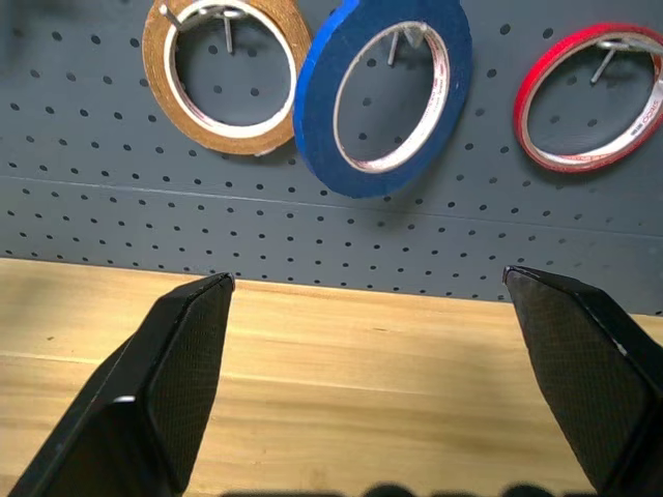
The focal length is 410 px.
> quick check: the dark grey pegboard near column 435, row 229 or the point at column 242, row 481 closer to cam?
point at column 242, row 481
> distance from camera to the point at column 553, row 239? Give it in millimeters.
303
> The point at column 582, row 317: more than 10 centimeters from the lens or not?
no
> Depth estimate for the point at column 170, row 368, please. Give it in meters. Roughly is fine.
0.07
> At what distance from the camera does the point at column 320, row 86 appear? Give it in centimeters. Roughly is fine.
17
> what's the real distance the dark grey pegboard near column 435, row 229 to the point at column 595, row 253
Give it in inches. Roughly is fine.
5
